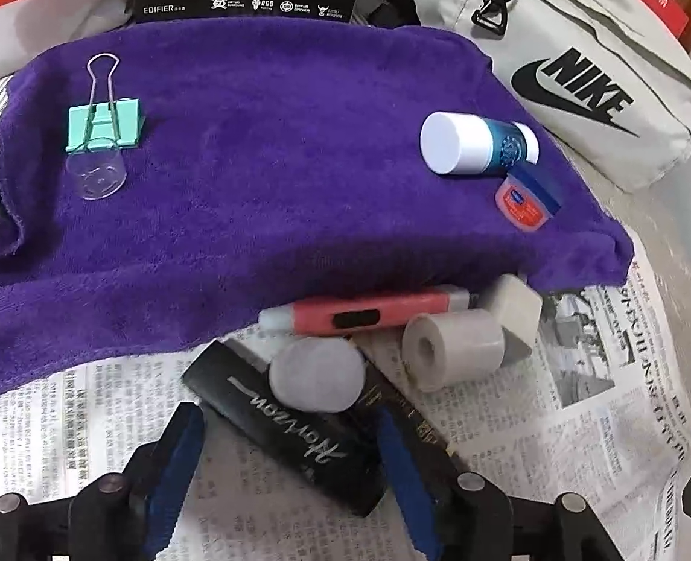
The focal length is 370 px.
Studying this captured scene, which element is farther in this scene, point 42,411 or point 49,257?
point 49,257

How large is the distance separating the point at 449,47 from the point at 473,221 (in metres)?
0.18

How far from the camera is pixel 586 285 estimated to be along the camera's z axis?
0.20 m

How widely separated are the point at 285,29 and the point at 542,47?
0.22m

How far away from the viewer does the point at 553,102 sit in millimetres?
281

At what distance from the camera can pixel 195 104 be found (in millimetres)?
191

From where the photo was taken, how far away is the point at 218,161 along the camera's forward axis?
171 mm

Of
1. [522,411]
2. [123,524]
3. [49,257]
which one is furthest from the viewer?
[522,411]

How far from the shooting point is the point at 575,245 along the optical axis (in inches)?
6.56

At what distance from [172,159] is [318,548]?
0.18 meters

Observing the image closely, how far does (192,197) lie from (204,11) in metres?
0.25

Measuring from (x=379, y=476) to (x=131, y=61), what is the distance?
273mm

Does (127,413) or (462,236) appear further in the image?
(462,236)

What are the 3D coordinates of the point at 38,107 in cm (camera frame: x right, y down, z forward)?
(-16.2, -10.3, 13.5)

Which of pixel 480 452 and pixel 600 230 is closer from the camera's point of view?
pixel 480 452

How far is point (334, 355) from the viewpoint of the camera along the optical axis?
11.3cm

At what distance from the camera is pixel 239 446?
0.378 ft

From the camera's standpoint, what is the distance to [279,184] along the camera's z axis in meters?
0.17

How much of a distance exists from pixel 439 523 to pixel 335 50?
285 millimetres

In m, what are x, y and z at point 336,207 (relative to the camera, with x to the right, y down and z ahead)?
(-0.004, -0.035, 0.174)

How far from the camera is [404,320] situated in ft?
0.47

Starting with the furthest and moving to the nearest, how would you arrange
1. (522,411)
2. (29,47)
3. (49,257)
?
(29,47) → (522,411) → (49,257)

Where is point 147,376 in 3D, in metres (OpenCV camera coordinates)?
(-0.072, 0.035, 0.118)
